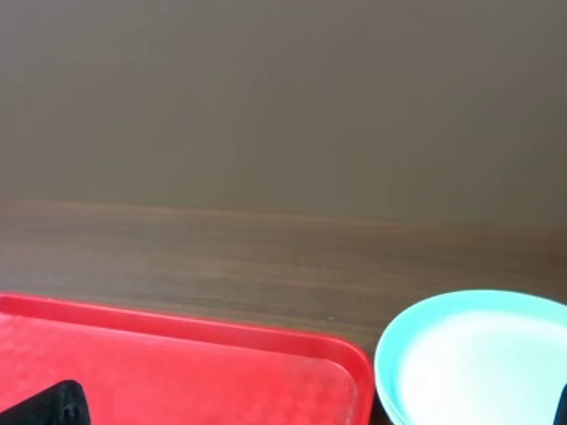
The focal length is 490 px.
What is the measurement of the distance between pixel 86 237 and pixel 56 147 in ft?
0.593

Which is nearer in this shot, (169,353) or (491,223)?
(169,353)

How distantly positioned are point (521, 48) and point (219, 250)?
0.404 m

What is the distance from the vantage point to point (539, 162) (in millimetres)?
544

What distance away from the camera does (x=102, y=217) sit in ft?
2.295

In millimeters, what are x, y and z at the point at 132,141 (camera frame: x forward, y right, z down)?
(700, -209, -99)

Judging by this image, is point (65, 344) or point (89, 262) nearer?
point (65, 344)

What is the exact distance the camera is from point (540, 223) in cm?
57.1

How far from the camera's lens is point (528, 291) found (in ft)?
1.474

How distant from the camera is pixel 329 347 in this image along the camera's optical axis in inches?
14.81

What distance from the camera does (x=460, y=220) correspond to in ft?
1.969

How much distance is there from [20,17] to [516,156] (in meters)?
0.660

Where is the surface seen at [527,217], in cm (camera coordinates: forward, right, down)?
(57.3, 30.0, 0.6)

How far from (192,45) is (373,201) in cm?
29.9

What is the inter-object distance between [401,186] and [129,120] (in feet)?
1.248

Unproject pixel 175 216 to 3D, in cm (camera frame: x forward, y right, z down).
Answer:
(68.6, -14.7, 0.6)

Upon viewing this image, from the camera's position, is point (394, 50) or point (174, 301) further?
point (394, 50)

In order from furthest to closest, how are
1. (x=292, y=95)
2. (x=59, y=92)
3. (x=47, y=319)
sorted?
(x=59, y=92)
(x=292, y=95)
(x=47, y=319)

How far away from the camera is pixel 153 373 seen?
0.381 m

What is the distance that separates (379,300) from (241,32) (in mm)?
357

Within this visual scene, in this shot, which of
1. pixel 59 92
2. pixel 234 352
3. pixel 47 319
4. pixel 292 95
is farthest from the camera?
pixel 59 92

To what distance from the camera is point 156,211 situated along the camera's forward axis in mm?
703

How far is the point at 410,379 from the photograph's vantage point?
339mm
